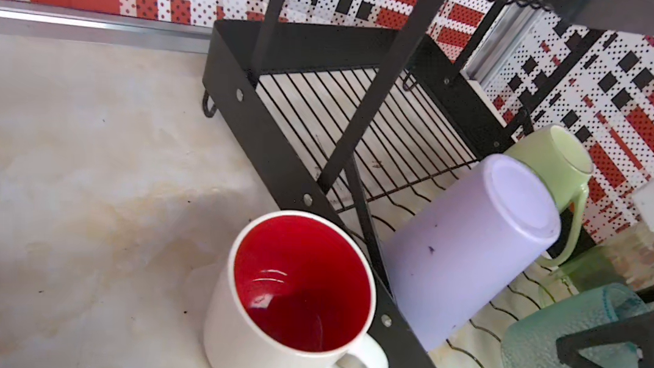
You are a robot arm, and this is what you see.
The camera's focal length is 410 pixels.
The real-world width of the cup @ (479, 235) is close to 6.6 cm.
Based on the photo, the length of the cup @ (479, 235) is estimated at 11.8 cm.
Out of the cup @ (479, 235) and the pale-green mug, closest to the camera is the cup.
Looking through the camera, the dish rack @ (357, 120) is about 24.2 cm away.
